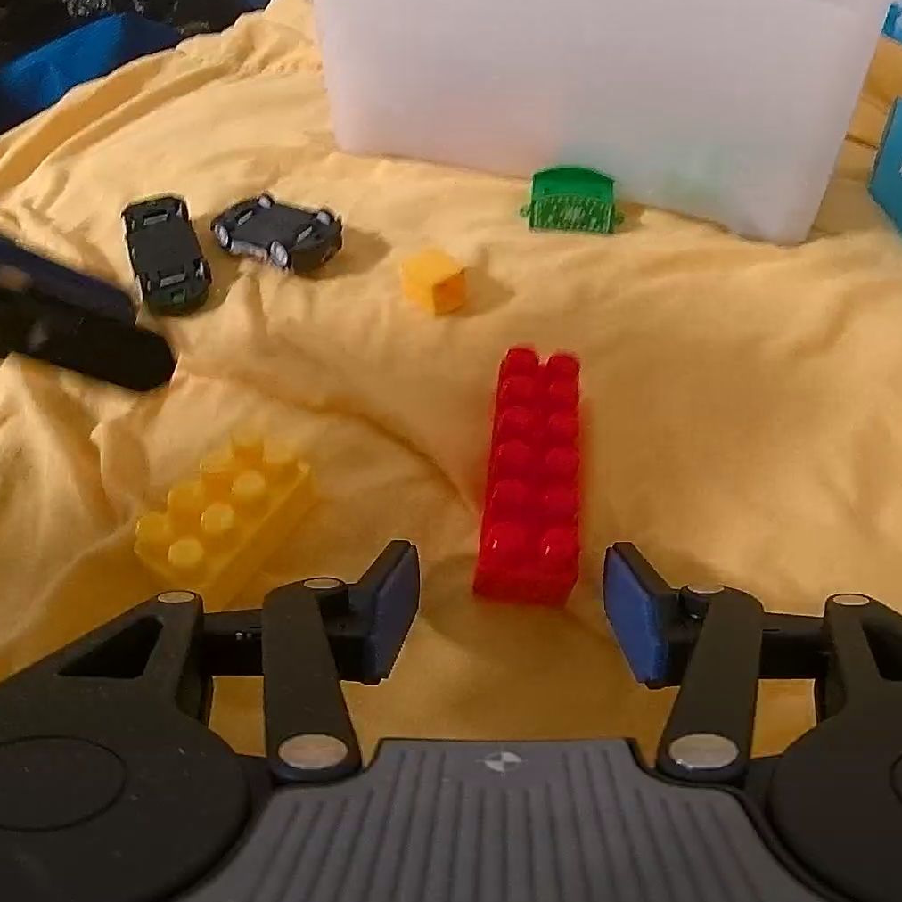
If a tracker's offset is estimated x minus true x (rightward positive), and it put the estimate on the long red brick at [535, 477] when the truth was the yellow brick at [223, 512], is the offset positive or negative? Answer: positive
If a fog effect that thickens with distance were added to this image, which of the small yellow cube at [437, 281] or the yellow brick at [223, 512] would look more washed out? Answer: the small yellow cube
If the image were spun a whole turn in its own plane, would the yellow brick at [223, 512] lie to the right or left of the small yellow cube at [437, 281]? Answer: left
